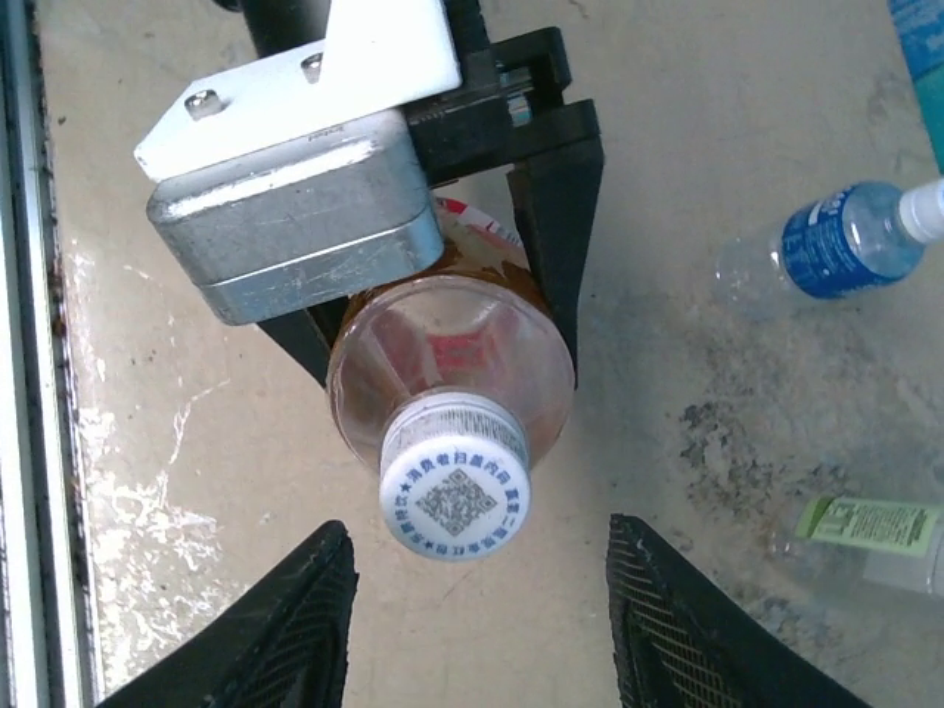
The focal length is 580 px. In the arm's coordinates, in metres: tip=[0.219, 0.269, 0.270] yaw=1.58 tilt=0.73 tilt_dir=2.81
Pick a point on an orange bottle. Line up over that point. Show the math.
Orange bottle: pixel (443, 354)
Spot straight below the gripper: (455, 535)
Gap right in the image ≈ 0.002 m
Gap up in the image ≈ 0.039 m
Image right, in the arm's axes = (cos(yaw), sin(yaw)) = (cos(1.58), sin(1.58)) = (-0.009, 1.000)
Image up, in the arm's axes = (-sin(yaw), cos(yaw)) = (-1.000, -0.009)
Move = gap right × image right + gap up × image up = 0.002 × (-0.009, 1.000) + 0.039 × (-1.000, -0.009) = (-0.039, 0.002) m
New position = tip + move = (0.219, 0.269) + (-0.039, 0.002) = (0.180, 0.271) m
Distance to move = √((-0.039)² + 0.002²) = 0.039 m
Lined up before moving (within 0.02 m)? 0.039 ≥ 0.02, so no
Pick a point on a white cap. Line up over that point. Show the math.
White cap: pixel (455, 497)
Spot straight below the gripper: (455, 535)
Gap right in the image ≈ -0.001 m
Gap up in the image ≈ 0.007 m
Image right, in the arm's axes = (cos(yaw), sin(yaw)) = (cos(1.58), sin(1.58)) = (-0.009, 1.000)
Image up, in the arm's axes = (-sin(yaw), cos(yaw)) = (-1.000, -0.009)
Move = gap right × image right + gap up × image up = -0.001 × (-0.009, 1.000) + 0.007 × (-1.000, -0.009) = (-0.007, -0.001) m
New position = tip + move = (0.219, 0.269) + (-0.007, -0.001) = (0.212, 0.268) m
Distance to move = √((-0.007)² + (-0.001)²) = 0.007 m
Lined up before moving (within 0.02 m)? 0.007 < 0.02, so yes
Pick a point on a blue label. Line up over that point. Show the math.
Blue label: pixel (832, 239)
Spot straight below the gripper: (455, 535)
Gap right in the image ≈ 0.259 m
Gap up in the image ≈ 0.142 m
Image right, in the arm's axes = (cos(yaw), sin(yaw)) = (cos(1.58), sin(1.58)) = (-0.009, 1.000)
Image up, in the arm's axes = (-sin(yaw), cos(yaw)) = (-1.000, -0.009)
Move = gap right × image right + gap up × image up = 0.259 × (-0.009, 1.000) + 0.142 × (-1.000, -0.009) = (-0.144, 0.258) m
New position = tip + move = (0.219, 0.269) + (-0.144, 0.258) = (0.075, 0.527) m
Distance to move = √((-0.144)² + 0.258²) = 0.295 m
Lined up before moving (within 0.02 m)? 0.295 ≥ 0.02, so no
